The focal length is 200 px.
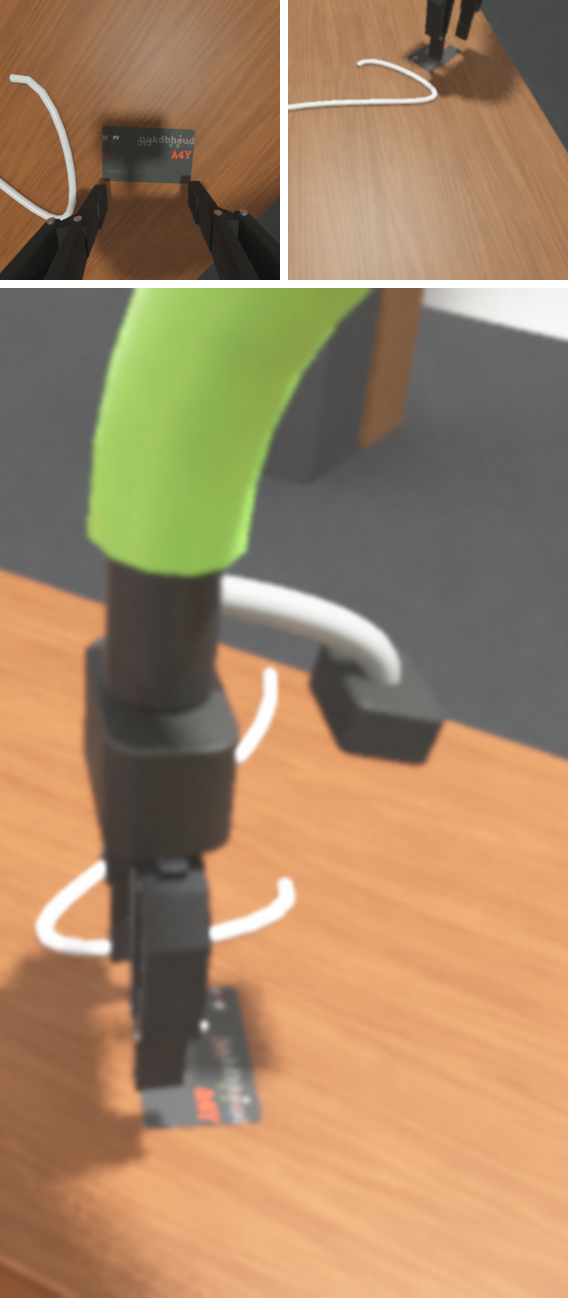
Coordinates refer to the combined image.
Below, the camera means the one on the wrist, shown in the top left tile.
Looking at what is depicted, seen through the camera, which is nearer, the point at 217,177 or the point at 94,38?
the point at 94,38

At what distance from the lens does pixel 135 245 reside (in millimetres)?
210

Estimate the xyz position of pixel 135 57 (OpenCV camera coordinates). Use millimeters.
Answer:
(-4, -71, 170)

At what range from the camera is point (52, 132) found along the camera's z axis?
0.187 m

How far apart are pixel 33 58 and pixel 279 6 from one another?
21.0 centimetres

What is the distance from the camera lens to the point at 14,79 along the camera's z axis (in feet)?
0.564

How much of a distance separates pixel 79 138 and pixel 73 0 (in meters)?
0.114

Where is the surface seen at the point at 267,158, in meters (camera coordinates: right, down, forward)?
(0.123, 0.018, 0.184)

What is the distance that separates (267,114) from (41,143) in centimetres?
21.1

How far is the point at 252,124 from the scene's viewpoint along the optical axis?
17.8 cm

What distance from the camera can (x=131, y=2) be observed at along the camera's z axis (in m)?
0.161

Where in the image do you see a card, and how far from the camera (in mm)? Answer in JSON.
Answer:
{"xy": [147, 155], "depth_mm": 187}

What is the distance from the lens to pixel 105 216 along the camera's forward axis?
204 mm

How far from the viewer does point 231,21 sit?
0.527ft

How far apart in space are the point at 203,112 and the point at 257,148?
6.4 centimetres

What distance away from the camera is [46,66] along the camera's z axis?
175 mm
